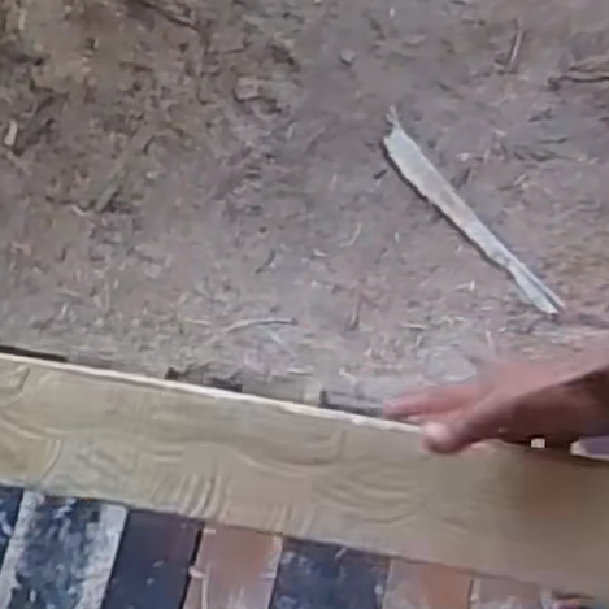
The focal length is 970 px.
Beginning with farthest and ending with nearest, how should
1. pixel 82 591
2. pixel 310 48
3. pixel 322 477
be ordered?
pixel 310 48 → pixel 82 591 → pixel 322 477

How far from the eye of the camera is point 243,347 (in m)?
1.65

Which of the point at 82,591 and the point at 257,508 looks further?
the point at 82,591

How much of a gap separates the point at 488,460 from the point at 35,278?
129.6 centimetres

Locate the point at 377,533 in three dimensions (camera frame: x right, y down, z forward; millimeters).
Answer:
(47, 144, 621)

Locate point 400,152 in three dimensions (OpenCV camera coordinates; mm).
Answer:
(170, -270, 1703)

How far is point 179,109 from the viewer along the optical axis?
5.871 feet

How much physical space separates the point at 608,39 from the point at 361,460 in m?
1.30

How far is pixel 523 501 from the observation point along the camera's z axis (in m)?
0.61

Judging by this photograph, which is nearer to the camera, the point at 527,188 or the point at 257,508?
the point at 257,508

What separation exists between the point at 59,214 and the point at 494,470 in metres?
1.32

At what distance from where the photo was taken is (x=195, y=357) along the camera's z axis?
1.65 metres

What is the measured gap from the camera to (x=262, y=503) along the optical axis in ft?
2.08

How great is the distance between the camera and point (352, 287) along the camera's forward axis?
64.77 inches

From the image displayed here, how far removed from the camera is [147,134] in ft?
5.87

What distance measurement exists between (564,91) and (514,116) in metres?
0.10

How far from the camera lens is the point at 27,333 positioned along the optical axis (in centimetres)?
168.8

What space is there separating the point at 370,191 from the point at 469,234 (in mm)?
189

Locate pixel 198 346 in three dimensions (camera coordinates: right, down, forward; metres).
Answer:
(-0.177, 0.069, 1.656)

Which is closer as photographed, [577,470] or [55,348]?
[577,470]

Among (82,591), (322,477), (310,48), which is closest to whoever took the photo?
(322,477)

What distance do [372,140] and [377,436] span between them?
115.7cm

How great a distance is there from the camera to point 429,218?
1673 mm
